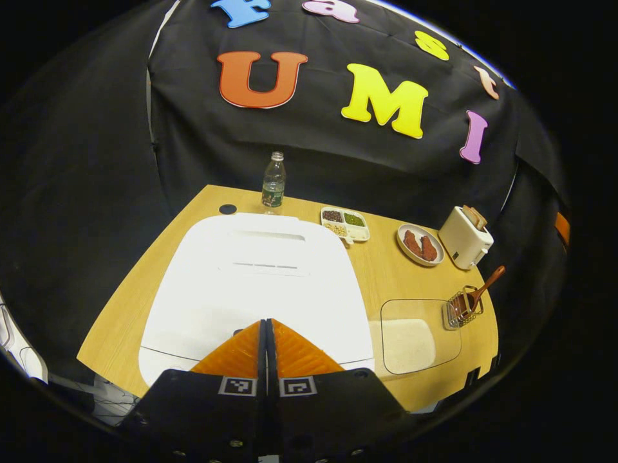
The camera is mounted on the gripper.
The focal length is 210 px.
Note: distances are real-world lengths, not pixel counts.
| Distance (the point at (353, 312), the point at (237, 195)) | 22.8 inches. |
| distant one of the point at (421, 131), the point at (405, 350) | The point at (421, 131). |
| distance from the point at (398, 163) to the point at (421, 131) | 7.7 inches. |
